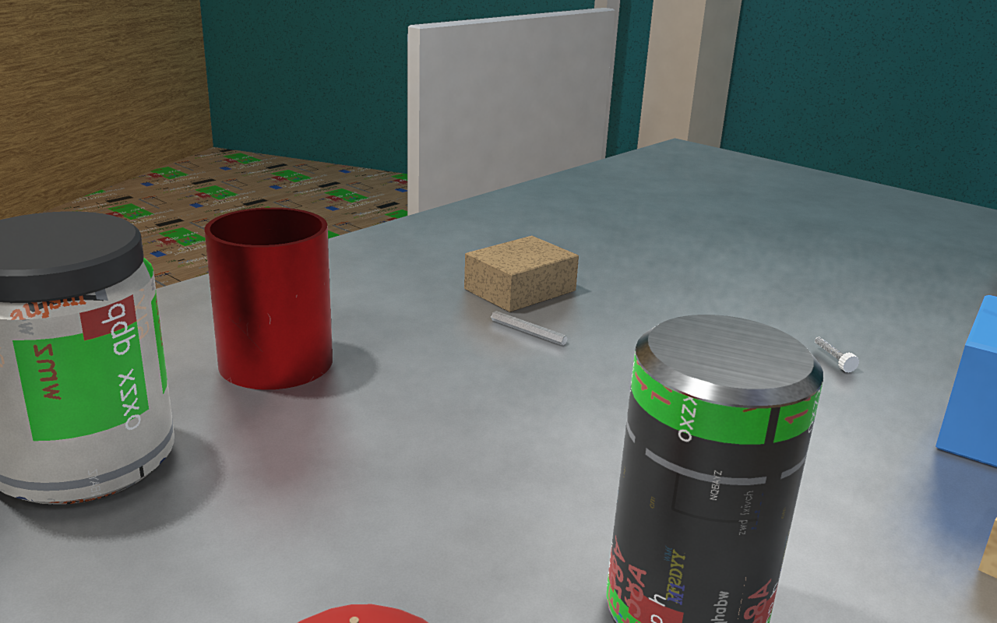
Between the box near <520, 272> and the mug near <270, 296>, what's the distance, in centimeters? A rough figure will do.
19
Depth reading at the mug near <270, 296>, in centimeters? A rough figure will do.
50
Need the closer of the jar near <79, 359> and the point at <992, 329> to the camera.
jar near <79, 359>
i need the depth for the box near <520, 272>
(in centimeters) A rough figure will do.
62
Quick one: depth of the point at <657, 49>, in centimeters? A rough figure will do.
342
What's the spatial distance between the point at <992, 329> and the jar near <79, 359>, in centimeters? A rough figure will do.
46
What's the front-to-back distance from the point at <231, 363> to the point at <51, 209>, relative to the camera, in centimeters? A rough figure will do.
304
